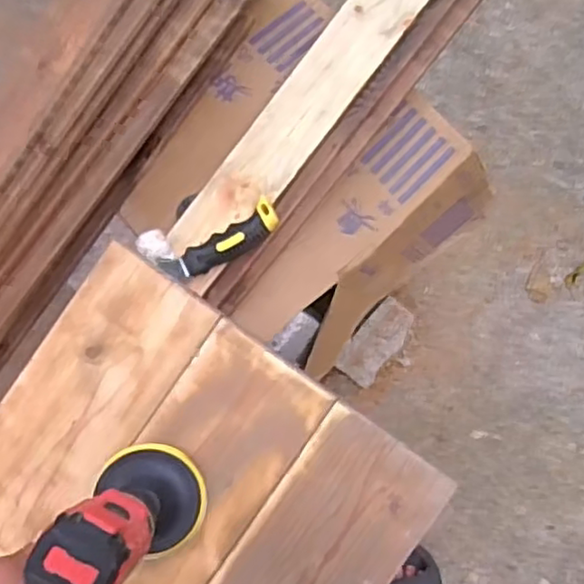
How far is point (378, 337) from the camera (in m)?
1.260
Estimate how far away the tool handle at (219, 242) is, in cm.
75.0
